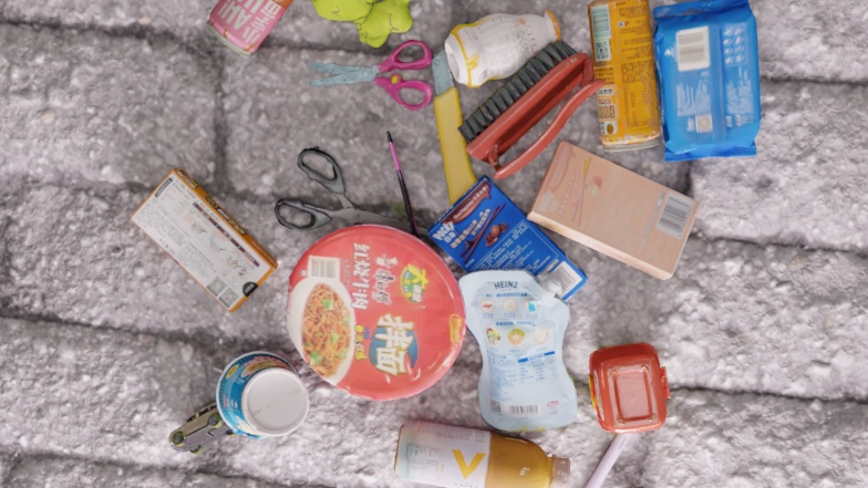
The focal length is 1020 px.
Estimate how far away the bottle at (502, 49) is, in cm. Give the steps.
Edges: (448, 63), (559, 27)
Physical span ≈ 11.5 cm
Apparent span = √((559 - 448)² + (63 - 27)²) = 117 px
Distance = focal length · physical span / apparent span = 1020 · 11.5 / 117 = 100.3 cm
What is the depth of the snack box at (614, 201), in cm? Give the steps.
Edges: (543, 179), (685, 244)
Physical span ≈ 15.9 cm
Apparent span = √((685 - 543)² + (244 - 179)²) = 156 px
Distance = focal length · physical span / apparent span = 1020 · 15.9 / 156 = 104.0 cm
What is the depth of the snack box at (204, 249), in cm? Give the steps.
Edges: (153, 189), (257, 287)
Physical span ≈ 15.6 cm
Apparent span = √((257 - 153)² + (287 - 189)²) = 143 px
Distance = focal length · physical span / apparent span = 1020 · 15.6 / 143 = 111.3 cm
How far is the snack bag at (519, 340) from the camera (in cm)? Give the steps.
Edges: (509, 270), (536, 431)
Physical span ≈ 17.2 cm
Apparent span = √((536 - 509)² + (431 - 270)²) = 163 px
Distance = focal length · physical span / apparent span = 1020 · 17.2 / 163 = 107.6 cm
